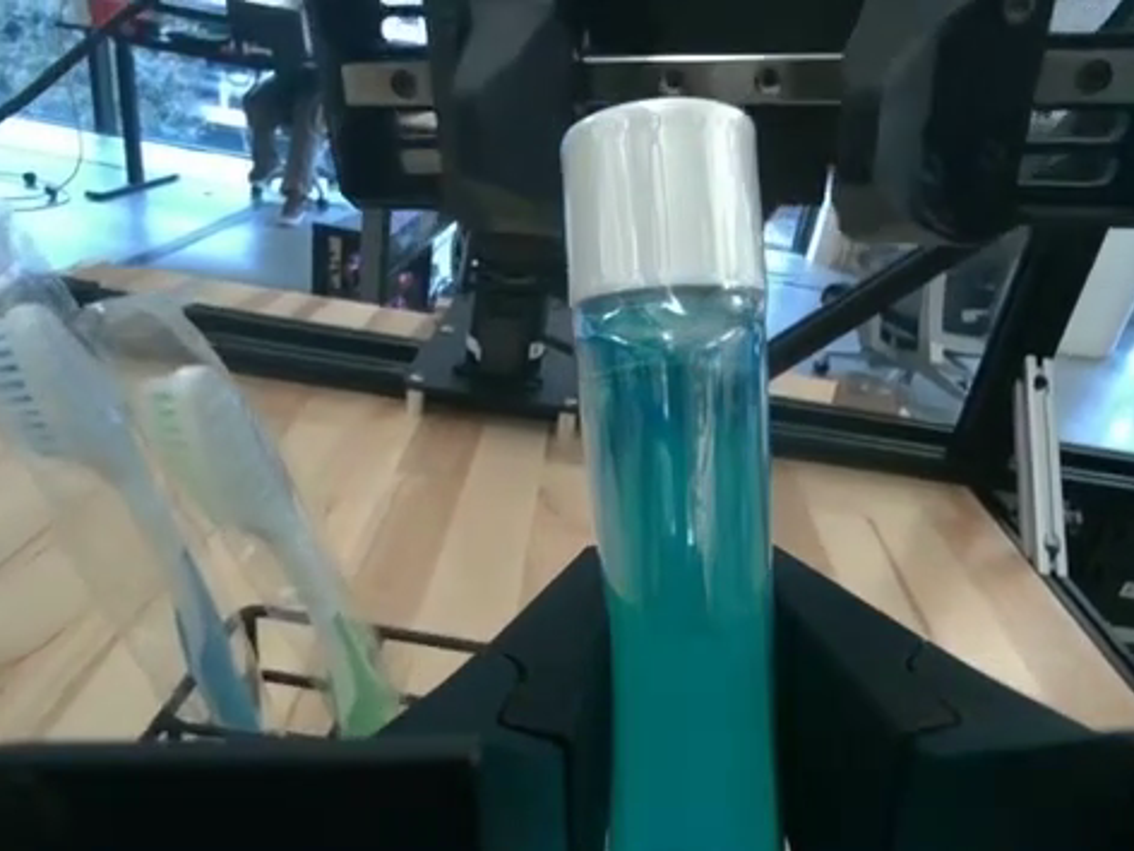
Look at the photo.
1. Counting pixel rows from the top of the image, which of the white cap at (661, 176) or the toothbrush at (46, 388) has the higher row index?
the toothbrush
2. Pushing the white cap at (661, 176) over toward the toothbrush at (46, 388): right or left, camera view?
left
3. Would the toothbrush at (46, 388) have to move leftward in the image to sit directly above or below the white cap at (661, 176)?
no
